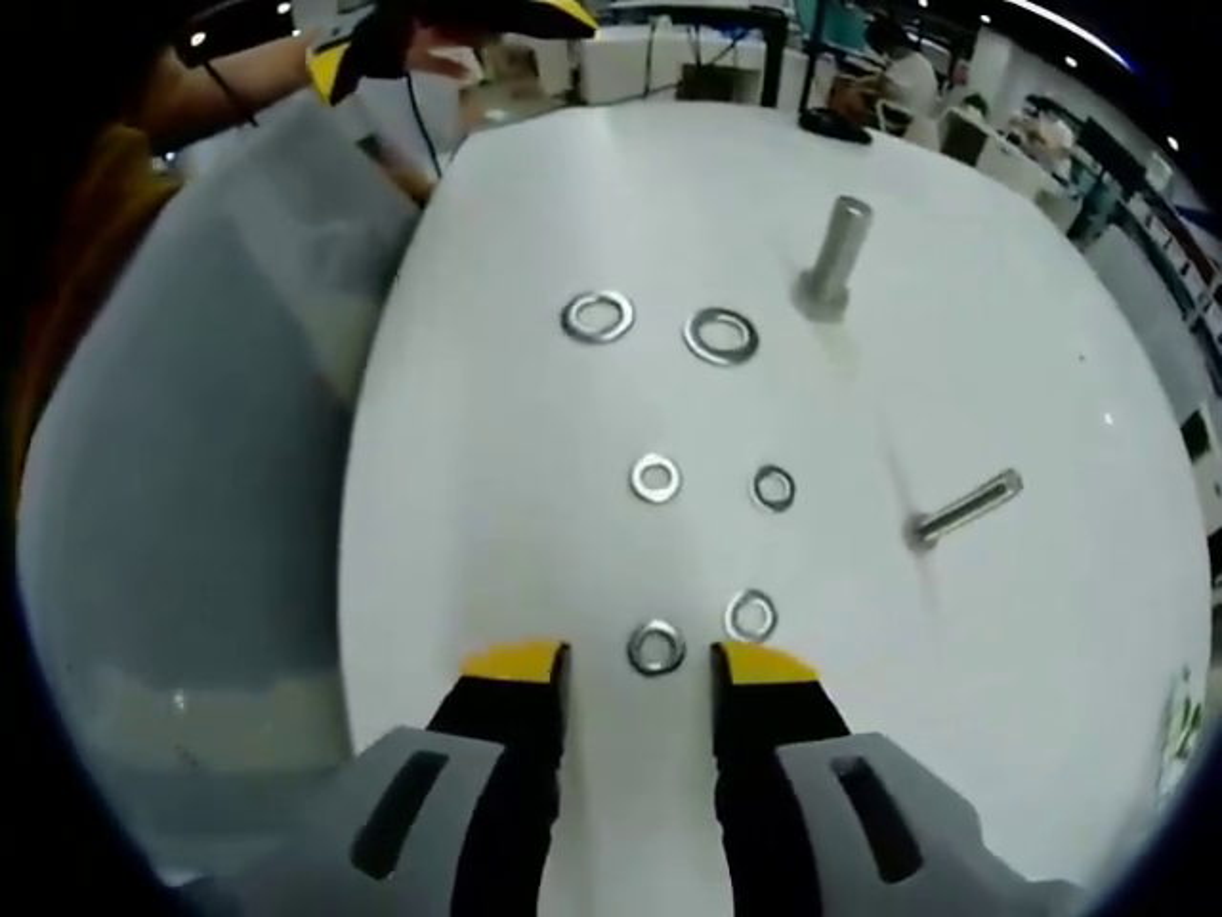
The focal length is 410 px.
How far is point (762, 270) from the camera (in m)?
0.202
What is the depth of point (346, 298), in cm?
19.3
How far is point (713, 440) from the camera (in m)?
0.157
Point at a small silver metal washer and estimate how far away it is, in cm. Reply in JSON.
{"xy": [652, 463], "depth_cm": 15.4}
